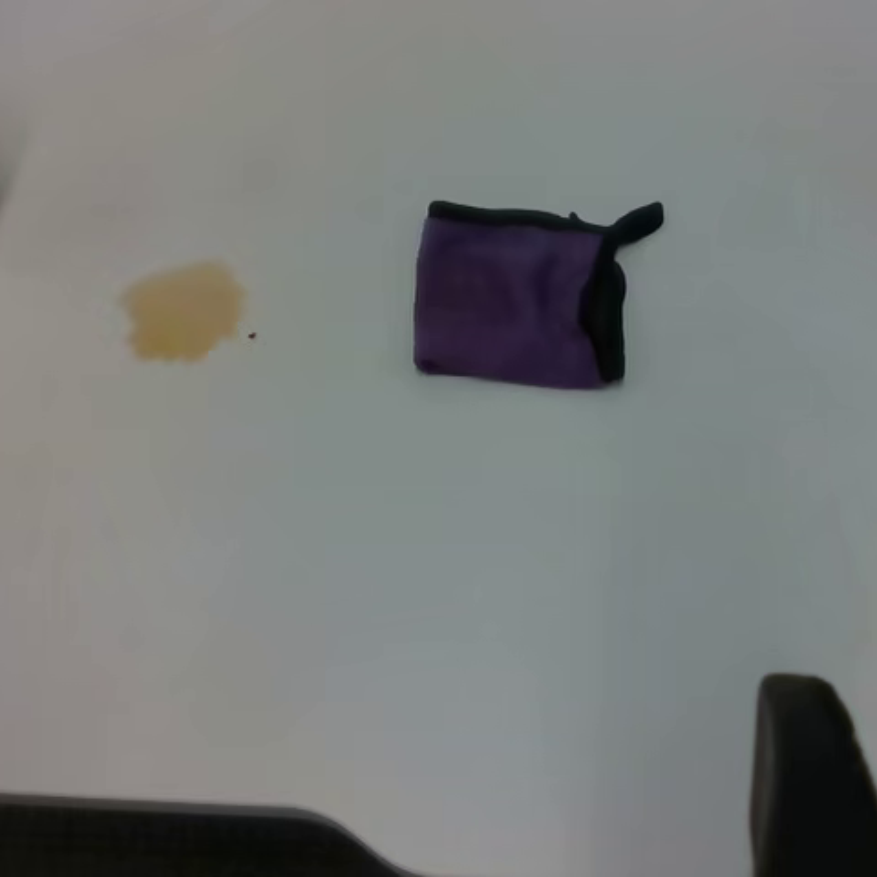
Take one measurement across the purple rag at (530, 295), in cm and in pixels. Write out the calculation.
Actual span ≈ 11.3 cm
Opposite edges: (417, 294), (624, 296)
Span in pixels = √((624 - 417)² + (296 - 294)²) = 207 px
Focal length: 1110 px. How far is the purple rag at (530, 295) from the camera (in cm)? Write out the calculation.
Distance = focal length · actual span / span in pixels = 1110 · 11.3 / 207 = 60.6 cm
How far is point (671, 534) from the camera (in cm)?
54.1
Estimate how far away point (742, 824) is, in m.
0.472
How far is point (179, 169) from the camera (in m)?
0.658
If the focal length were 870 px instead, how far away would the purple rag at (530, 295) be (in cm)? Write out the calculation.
Distance = focal length · actual span / span in pixels = 870 · 11.3 / 207 = 47.5 cm
